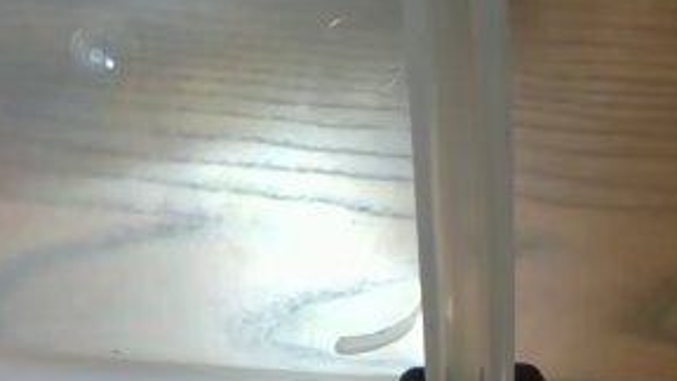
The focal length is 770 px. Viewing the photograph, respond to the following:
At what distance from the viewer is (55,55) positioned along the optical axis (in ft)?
0.773

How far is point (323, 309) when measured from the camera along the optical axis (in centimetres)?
27.7

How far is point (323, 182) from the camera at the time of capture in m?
0.251

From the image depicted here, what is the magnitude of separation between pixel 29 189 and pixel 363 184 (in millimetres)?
105

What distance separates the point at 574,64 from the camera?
224mm

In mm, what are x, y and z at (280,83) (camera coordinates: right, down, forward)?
(-16, -32, 235)

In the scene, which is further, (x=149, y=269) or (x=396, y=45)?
(x=149, y=269)

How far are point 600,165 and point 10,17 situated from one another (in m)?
0.183

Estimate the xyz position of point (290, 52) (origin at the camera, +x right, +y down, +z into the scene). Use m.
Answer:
(-0.013, -0.041, 0.230)

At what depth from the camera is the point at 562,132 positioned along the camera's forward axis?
23.6 cm

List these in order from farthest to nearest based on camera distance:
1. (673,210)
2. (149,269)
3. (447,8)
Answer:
(149,269) > (673,210) > (447,8)

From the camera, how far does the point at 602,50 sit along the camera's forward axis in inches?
8.71

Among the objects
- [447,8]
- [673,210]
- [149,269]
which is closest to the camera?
[447,8]

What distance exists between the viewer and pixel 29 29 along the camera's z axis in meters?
0.232

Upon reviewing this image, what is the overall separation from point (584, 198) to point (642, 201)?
0.020 meters

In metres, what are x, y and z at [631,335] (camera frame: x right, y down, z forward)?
(0.109, 0.054, 0.275)

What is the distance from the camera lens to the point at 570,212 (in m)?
0.251

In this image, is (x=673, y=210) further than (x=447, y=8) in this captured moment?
Yes

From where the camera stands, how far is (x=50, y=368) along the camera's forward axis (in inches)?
11.71

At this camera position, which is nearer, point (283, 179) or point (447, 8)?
point (447, 8)

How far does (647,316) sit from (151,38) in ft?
0.638

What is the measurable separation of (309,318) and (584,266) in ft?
0.325
